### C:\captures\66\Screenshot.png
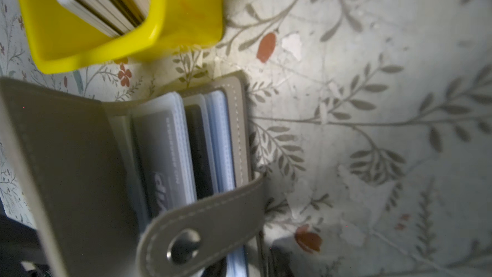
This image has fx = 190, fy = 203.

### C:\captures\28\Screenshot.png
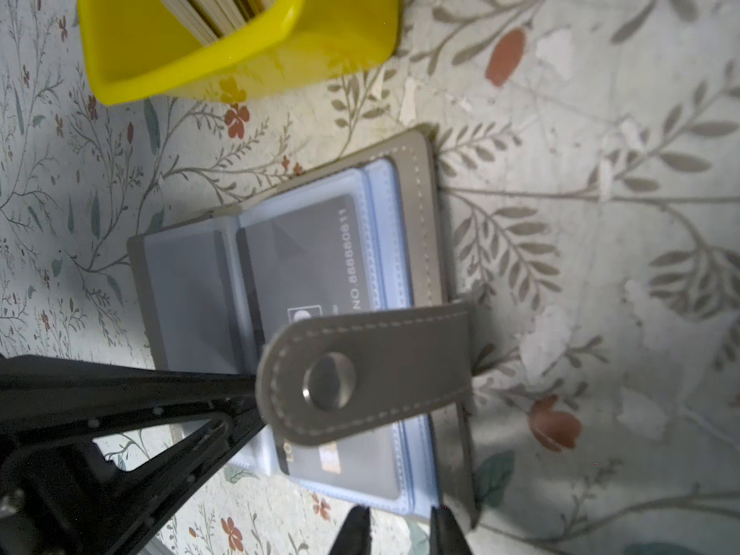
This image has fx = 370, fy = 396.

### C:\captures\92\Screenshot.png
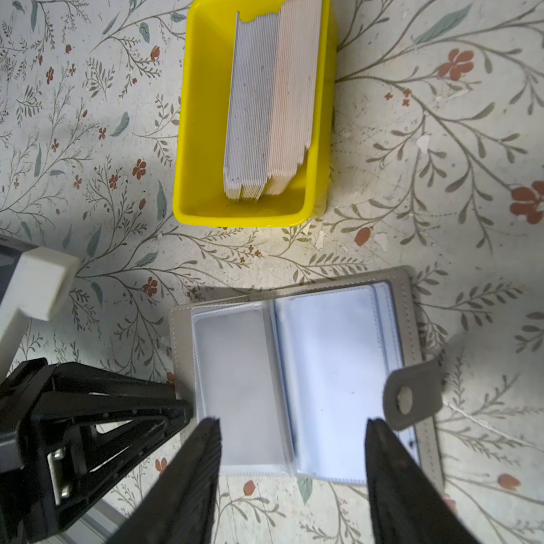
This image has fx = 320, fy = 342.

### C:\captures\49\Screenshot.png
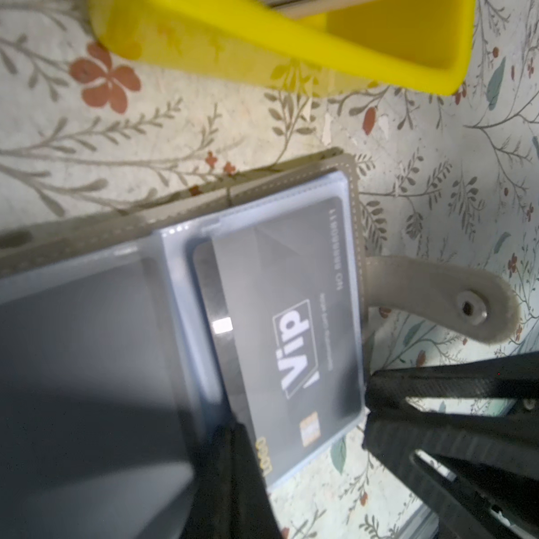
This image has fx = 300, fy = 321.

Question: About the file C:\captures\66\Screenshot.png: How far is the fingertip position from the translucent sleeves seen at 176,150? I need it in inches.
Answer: 2.4 inches

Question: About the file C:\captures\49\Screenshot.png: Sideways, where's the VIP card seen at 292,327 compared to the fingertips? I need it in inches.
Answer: right 0.9 inches

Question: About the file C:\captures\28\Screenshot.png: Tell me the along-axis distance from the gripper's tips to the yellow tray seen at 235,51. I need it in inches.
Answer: 1.0 inches

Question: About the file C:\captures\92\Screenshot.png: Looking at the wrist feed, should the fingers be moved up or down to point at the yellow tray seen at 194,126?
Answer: up

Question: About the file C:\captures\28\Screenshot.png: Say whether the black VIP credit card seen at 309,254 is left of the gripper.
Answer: yes

